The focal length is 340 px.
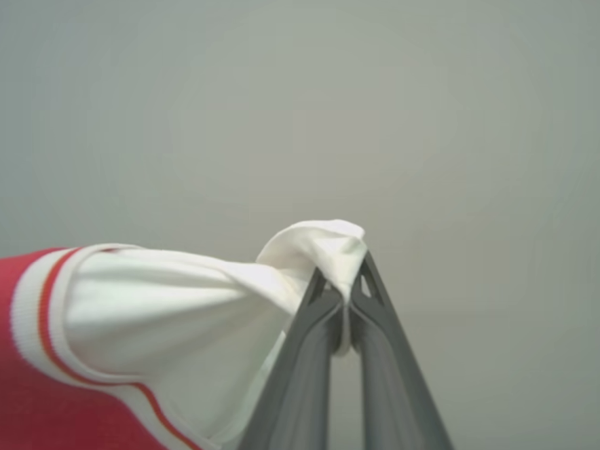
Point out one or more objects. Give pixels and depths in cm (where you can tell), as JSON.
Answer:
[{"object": "garment", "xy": [174, 305]}, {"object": "plain pale wall", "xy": [444, 115], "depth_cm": 34.4}]

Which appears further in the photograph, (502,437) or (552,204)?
(502,437)

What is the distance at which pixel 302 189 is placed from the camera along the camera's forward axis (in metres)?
0.417

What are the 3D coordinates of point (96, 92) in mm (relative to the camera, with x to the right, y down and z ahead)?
(-264, -172, 451)

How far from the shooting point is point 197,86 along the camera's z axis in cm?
41.1

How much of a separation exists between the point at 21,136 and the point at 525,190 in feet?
2.153

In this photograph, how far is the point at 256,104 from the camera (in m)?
0.398

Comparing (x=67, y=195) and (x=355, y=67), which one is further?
(x=67, y=195)

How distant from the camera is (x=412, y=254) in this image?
40.3cm

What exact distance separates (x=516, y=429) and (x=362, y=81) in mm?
531

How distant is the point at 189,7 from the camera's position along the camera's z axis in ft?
1.249

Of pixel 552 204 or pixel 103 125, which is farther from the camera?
pixel 103 125

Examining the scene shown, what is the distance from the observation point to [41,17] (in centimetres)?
43.4

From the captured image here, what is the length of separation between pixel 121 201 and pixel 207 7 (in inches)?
11.34

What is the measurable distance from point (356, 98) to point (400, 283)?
0.235 meters

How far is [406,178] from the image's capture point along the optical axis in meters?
0.377

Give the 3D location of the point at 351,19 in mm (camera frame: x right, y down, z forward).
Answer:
(53, -215, 339)

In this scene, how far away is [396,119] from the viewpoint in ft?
1.179
